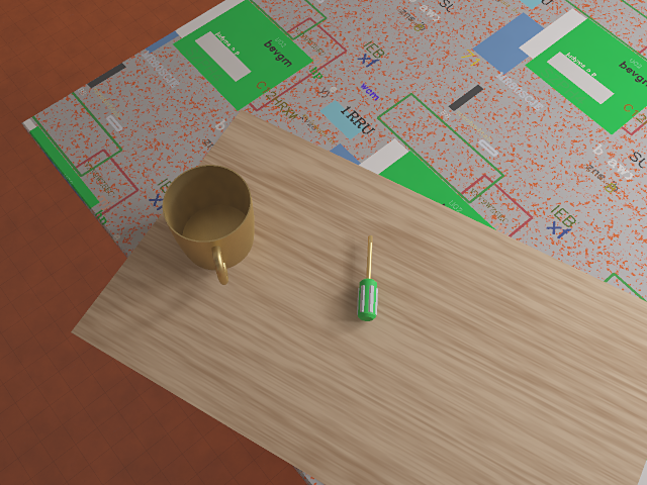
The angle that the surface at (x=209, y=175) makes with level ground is 89°.
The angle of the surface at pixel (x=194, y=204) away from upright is 6°.
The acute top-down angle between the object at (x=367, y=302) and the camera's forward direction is 5°.
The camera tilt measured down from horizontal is 64°.
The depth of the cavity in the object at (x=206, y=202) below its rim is 8.2 centimeters.
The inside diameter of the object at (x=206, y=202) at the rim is 9.7 centimeters.
